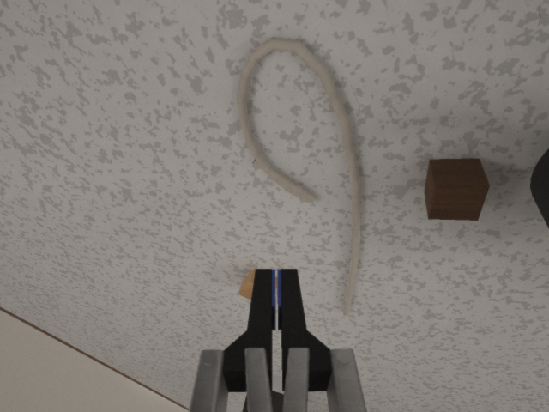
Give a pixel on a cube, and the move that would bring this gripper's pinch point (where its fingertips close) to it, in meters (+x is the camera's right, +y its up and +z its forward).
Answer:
(455, 189), offset (0.090, 0.042, 0.020)

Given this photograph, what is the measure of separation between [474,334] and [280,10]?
12.10 inches

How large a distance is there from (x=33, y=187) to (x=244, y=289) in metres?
0.207

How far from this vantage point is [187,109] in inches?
7.59

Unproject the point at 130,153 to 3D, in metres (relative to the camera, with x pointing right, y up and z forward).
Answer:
(-0.102, 0.037, 0.229)

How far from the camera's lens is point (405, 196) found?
202 millimetres

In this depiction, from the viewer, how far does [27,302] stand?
50.9 centimetres

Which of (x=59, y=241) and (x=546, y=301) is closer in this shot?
(x=546, y=301)

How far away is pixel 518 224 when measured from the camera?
0.198 metres

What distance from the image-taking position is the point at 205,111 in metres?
0.191

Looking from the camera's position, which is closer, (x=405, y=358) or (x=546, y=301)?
(x=546, y=301)

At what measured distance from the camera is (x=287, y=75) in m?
0.165

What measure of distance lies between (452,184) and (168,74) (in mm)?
162

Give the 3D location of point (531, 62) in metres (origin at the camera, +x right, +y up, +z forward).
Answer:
(0.110, 0.061, 0.138)

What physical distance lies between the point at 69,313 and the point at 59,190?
0.313 metres

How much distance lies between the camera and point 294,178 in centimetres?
21.1

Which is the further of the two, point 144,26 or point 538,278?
point 538,278

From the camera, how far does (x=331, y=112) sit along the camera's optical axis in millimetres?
174
